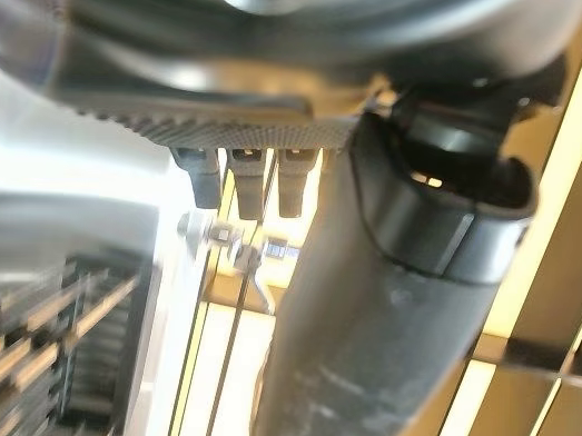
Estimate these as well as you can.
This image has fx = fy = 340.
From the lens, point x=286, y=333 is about 62 mm away.
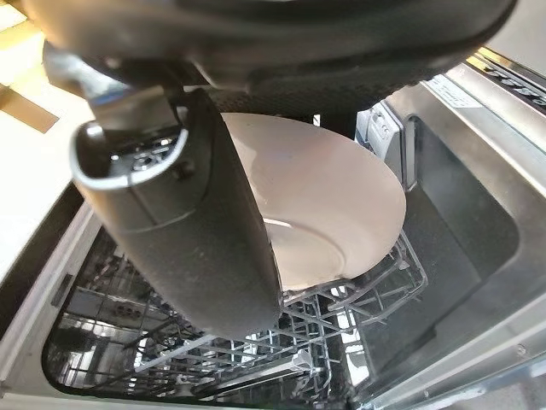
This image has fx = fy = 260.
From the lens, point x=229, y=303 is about 80 mm away.
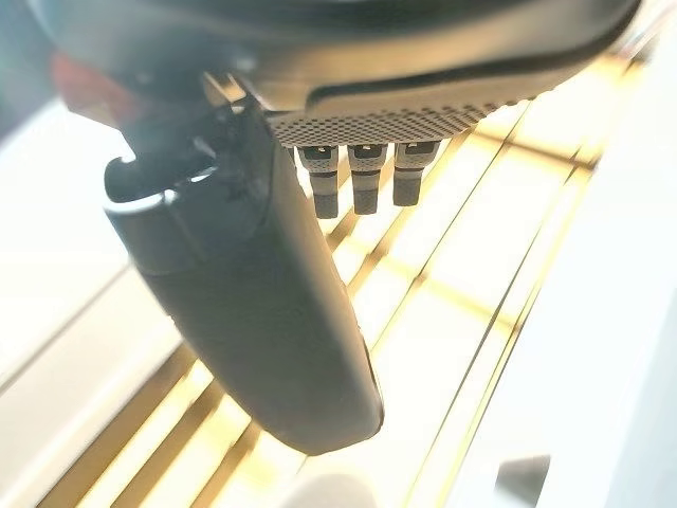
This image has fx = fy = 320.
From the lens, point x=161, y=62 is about 45 mm away.
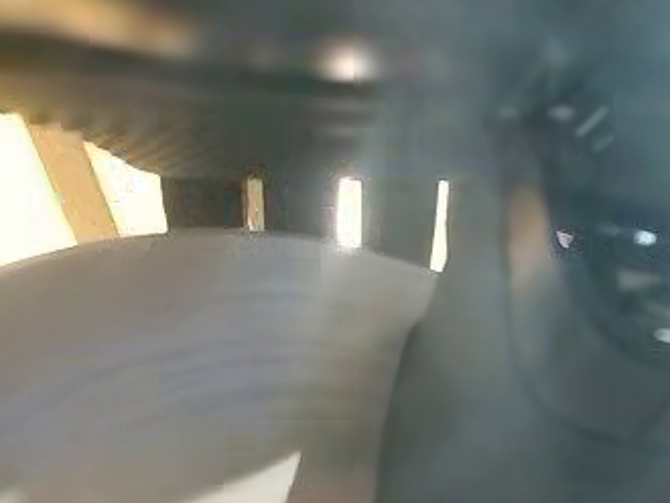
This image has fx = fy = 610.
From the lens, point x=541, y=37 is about 62 mm away.
